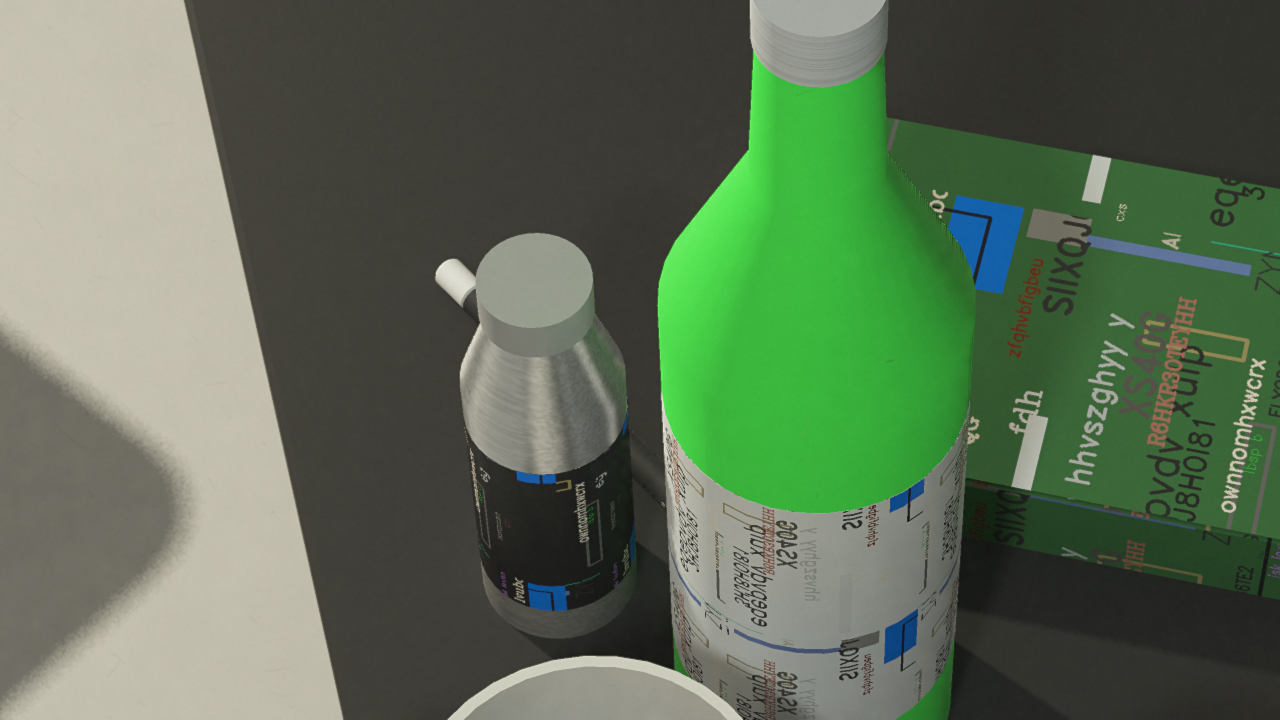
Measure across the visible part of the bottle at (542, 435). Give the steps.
Real size ≈ 4.3 cm
Endpoints: (466, 441), (628, 430)
Size in the image = √((628 - 466)² + (441 - 430)²) = 162 px
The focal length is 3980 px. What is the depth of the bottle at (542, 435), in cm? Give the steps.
Distance from the camera = focal length × real size / size in the image = 3980 × 4.3 / 162 = 105.6 cm
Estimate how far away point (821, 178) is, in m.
0.887
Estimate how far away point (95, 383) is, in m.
2.254
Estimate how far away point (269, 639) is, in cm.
215.3
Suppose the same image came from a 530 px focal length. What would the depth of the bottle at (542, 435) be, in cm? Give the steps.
Distance from the camera = focal length × real size / size in the image = 530 × 4.3 / 162 = 14.1 cm
